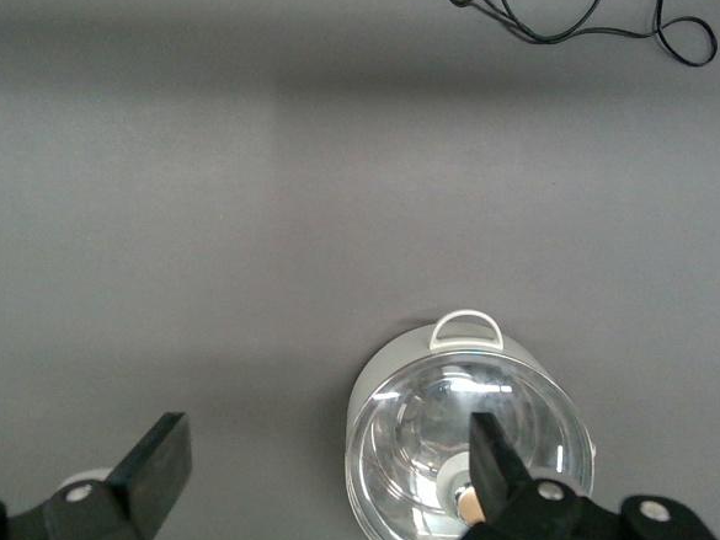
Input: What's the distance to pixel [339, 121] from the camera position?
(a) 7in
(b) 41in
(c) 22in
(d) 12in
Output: c
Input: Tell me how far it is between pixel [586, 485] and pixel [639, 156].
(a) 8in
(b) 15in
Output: b
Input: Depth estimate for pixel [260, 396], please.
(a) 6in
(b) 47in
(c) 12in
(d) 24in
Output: d
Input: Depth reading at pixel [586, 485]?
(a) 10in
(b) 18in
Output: b
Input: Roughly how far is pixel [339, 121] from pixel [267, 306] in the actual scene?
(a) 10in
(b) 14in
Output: a
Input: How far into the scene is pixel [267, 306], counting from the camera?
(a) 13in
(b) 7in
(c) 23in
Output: c
